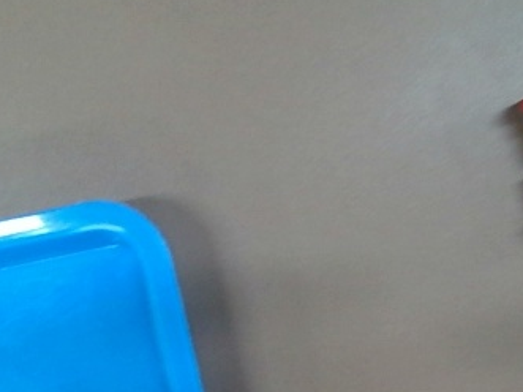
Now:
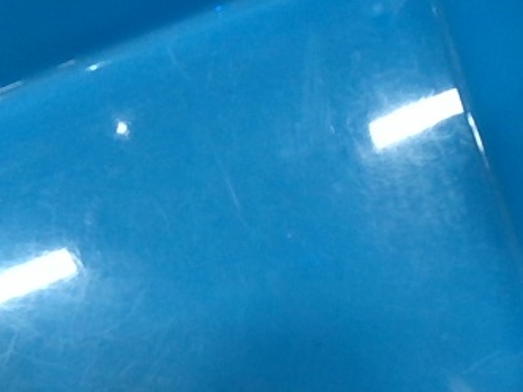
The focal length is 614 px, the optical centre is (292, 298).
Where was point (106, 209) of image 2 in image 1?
out of view
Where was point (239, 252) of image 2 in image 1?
[45, 366]
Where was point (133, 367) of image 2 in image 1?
out of view
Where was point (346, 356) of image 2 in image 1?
out of view
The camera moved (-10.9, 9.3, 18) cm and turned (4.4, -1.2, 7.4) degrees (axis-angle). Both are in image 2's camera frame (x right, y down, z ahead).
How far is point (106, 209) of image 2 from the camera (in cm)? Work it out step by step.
Same point in image 1: out of view, so can't triangulate
Depth by eye ≈ 15.8 cm
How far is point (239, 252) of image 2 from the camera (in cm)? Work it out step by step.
Same point in image 1: (45, 366)
Lens distortion: small
With the camera's turn undone = (45, 366) rotated by (-4.4, 1.2, -7.4) degrees = (70, 444)
Shift in y = 444 - 252 = 192 px
Pixels from centre = 444 - 298 = 146 px
Depth = (focal length * move down - pixels from centre * move ahead) / shift = (614 * 9.3 - 146 * 18) / 192 = (5710.2 - 2628) / 192 = 3082.2 / 192 = 16.1 cm
